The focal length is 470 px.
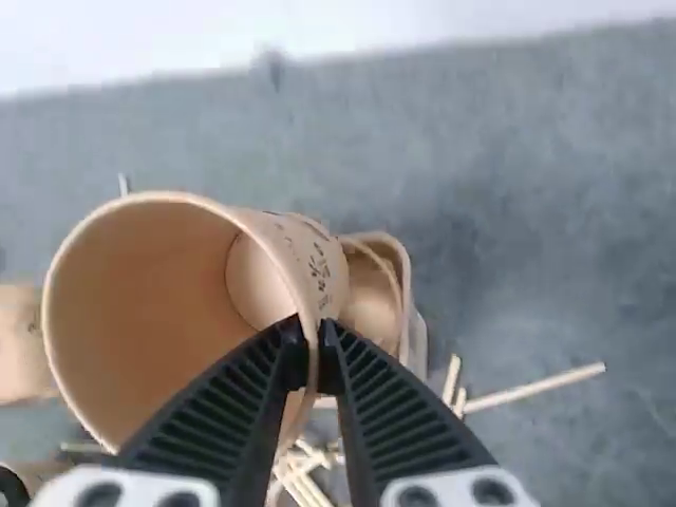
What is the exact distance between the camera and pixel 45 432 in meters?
0.40

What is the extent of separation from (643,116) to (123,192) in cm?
47.2

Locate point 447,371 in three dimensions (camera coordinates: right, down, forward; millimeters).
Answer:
(70, 84, 340)

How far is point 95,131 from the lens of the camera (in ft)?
1.71

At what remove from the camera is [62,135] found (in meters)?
0.53

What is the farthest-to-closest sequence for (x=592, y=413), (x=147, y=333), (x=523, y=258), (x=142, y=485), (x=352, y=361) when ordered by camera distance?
(x=523, y=258) > (x=592, y=413) > (x=147, y=333) > (x=352, y=361) > (x=142, y=485)

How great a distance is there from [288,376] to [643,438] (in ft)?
0.93

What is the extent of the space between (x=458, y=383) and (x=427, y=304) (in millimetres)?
61

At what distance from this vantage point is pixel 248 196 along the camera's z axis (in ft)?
1.45

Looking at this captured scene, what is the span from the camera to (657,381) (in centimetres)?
30.7

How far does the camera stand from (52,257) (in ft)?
1.54

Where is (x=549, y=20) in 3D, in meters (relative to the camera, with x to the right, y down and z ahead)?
(0.173, -0.200, 0.410)

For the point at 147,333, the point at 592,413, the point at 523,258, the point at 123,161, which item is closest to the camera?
the point at 147,333

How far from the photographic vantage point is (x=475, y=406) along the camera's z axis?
32.6 cm

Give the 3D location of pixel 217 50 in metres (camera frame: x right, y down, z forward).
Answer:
(-0.126, -0.195, 0.458)

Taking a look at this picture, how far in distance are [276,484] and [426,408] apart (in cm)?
28.4

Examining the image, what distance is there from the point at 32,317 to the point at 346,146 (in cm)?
28.8

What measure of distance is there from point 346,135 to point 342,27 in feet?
0.31

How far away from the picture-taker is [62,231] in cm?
48.0

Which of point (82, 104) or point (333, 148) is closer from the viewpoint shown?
point (333, 148)

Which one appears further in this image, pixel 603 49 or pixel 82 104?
pixel 82 104

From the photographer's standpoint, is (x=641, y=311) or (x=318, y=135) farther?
(x=318, y=135)

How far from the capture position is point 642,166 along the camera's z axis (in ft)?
1.19
